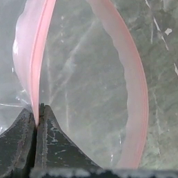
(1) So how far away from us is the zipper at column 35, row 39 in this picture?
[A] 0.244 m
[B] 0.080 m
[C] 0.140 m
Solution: C
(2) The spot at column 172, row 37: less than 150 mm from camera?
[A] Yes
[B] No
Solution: B
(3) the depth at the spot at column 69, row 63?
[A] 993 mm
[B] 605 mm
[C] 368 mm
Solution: C
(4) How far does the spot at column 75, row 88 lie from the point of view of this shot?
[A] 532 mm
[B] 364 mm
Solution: B
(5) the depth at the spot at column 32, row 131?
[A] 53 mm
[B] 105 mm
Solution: B
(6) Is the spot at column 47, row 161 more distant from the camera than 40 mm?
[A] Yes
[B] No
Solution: A
